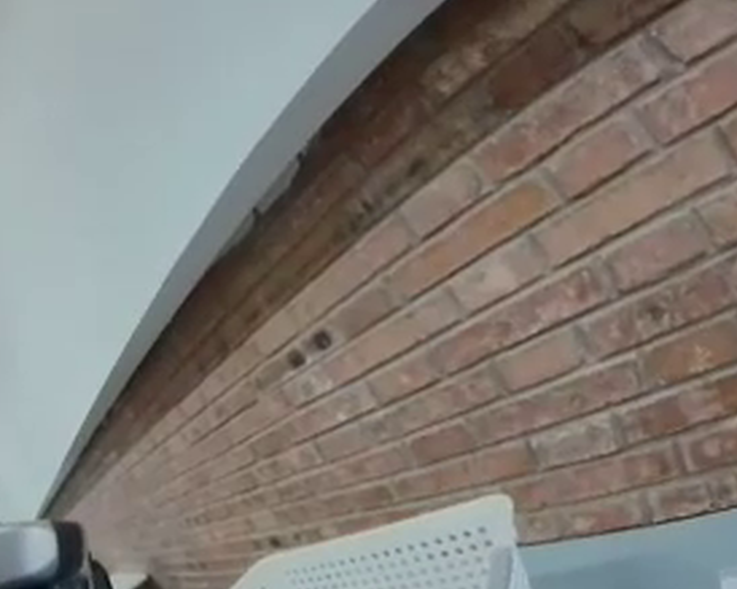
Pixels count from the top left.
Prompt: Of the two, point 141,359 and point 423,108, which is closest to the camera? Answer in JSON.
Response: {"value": "point 423,108"}

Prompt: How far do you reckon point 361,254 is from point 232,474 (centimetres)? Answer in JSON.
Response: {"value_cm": 62.1}

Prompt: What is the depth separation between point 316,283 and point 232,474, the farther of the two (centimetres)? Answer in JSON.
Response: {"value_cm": 21.6}

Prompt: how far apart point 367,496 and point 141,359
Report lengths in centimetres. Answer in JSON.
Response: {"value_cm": 62.3}

